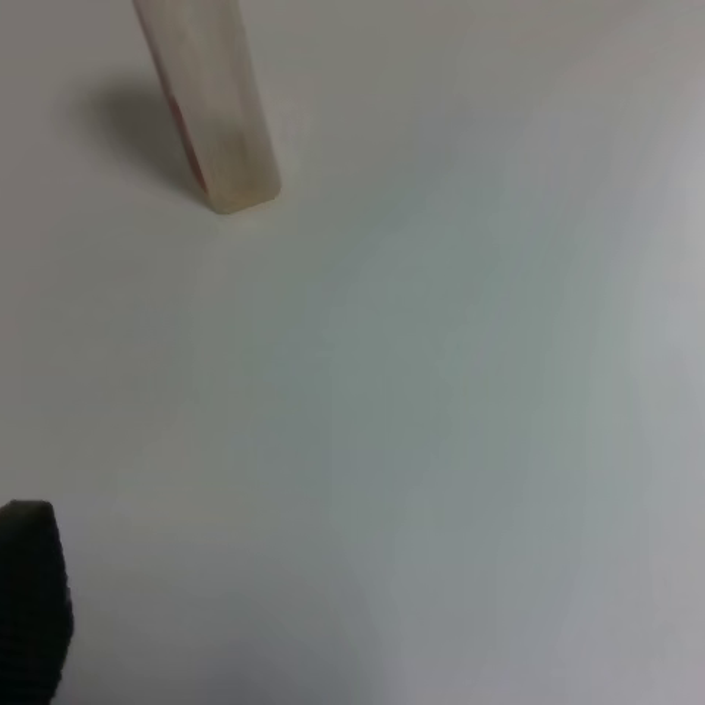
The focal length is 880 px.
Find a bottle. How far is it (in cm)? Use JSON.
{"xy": [210, 102], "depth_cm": 44.5}
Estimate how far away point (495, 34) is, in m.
0.631
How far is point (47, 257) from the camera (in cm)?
50.9
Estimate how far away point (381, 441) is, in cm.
43.1
